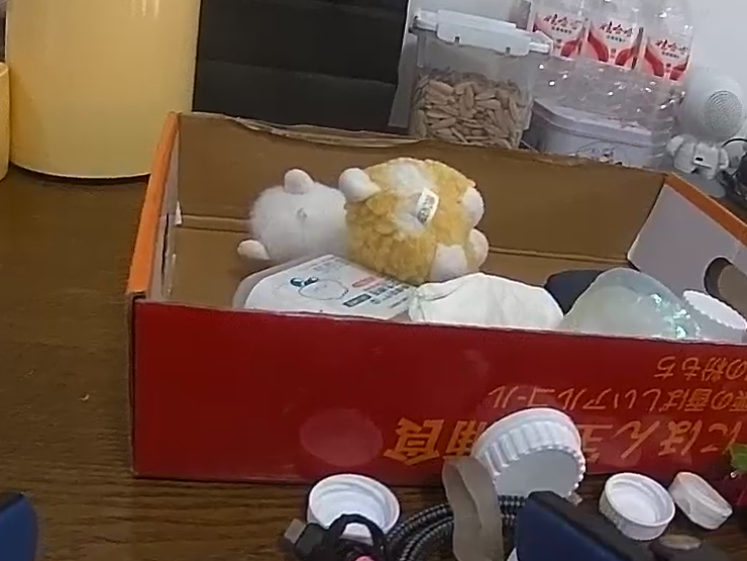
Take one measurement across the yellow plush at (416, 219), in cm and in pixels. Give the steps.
Physical size ≈ 5.9 cm
Endpoints: (346, 225), (482, 215)
Size in the image = √((482 - 346)² + (225 - 215)²) = 136 px
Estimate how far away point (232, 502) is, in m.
0.254
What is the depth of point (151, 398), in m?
0.239
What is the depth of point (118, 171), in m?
0.506
